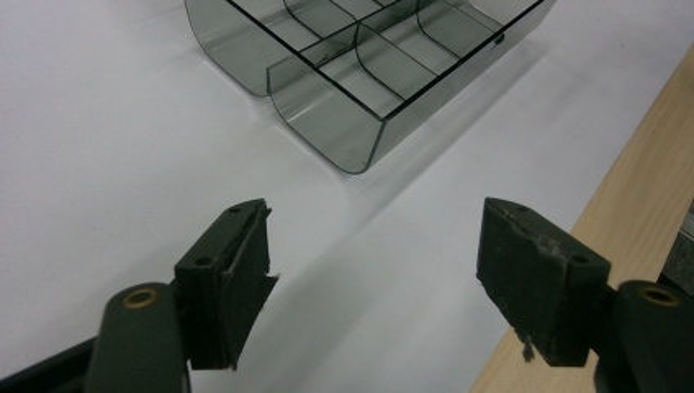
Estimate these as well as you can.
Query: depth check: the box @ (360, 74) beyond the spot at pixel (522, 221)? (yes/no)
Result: Yes.
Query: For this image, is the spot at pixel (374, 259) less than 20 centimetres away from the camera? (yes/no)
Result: Yes.
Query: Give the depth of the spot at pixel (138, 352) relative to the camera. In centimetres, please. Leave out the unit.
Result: 5.5
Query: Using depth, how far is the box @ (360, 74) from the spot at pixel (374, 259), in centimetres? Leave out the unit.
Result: 10.7
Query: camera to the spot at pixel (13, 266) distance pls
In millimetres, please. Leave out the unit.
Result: 121
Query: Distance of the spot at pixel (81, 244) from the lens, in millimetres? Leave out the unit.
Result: 129
